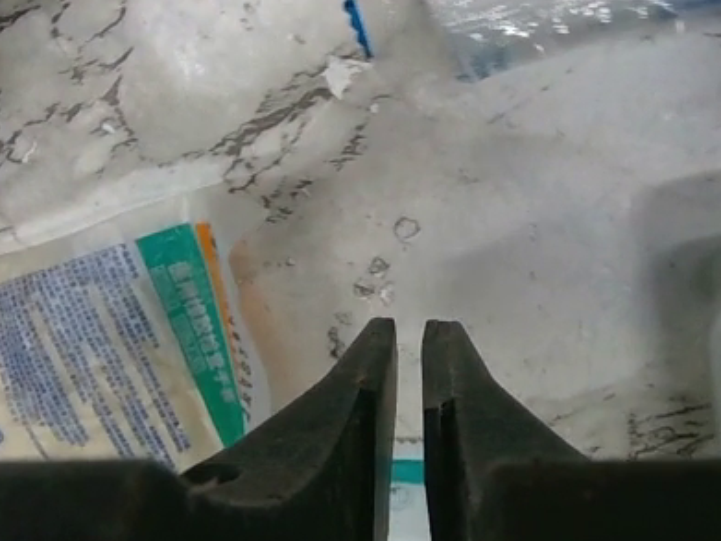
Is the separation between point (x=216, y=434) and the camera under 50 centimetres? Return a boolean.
True

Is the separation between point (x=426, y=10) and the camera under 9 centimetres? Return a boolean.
False

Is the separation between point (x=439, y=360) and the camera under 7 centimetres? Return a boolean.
False

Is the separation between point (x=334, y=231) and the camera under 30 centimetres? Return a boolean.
True

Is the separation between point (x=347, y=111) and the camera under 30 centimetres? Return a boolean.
True

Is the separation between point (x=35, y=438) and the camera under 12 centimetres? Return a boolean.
False

